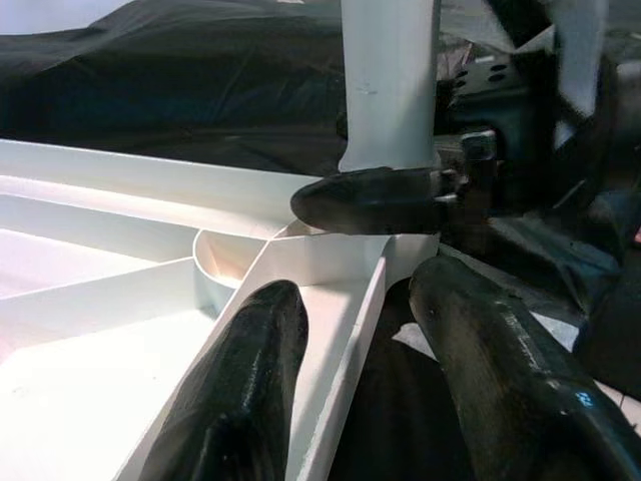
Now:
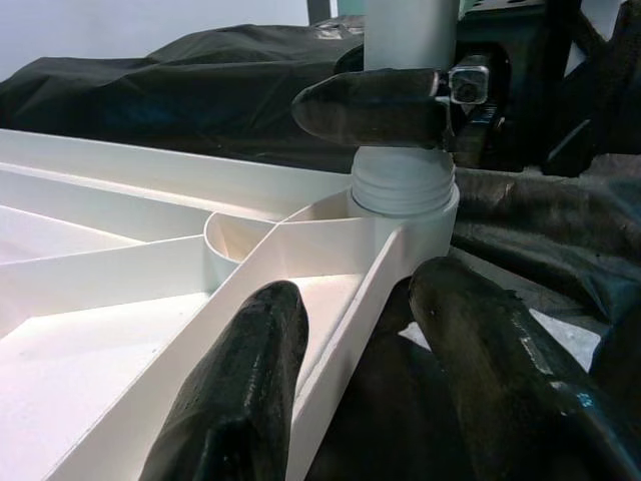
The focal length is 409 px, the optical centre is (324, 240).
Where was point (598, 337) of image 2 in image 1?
[576, 329]
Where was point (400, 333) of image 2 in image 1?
[393, 337]
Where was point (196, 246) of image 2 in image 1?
[187, 267]
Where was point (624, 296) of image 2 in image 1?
[597, 285]
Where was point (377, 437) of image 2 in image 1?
[379, 449]
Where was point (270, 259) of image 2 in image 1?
[261, 276]
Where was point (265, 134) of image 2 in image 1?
[236, 121]
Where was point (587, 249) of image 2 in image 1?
[563, 237]
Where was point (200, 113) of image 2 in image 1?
[164, 98]
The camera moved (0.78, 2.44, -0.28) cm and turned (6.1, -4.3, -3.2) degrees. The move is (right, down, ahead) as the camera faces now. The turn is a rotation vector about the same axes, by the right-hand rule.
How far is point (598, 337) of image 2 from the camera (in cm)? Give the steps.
Match in image 1: (576, 329)
Lens distortion: small
Corrected for the turn = (576, 329) rotated by (-6.1, 4.3, 3.2) degrees = (623, 398)
Parallax in y = 398 - 337 = 61 px
Pixels from centre = 398 - 240 = 158 px
Depth = (focal length × move down - pixels from centre × move ahead) / parallax = (409 × 2.44 - 158 × (-0.28)) / 61 = (997.96 - (-44.24)) / 61 = 1042.2 / 61 = 17.1 cm
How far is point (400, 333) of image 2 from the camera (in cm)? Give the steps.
Match in image 1: (393, 337)
Lens distortion: small
Corrected for the turn = (393, 337) rotated by (-6.1, 4.3, 3.2) degrees = (421, 391)
Parallax in y = 391 - 333 = 58 px
Pixels from centre = 391 - 240 = 151 px
Depth = (focal length × move down - pixels from centre × move ahead) / parallax = (409 × 2.44 - 151 × (-0.28)) / 58 = (997.96 - (-42.28)) / 58 = 1040.24 / 58 = 17.9 cm
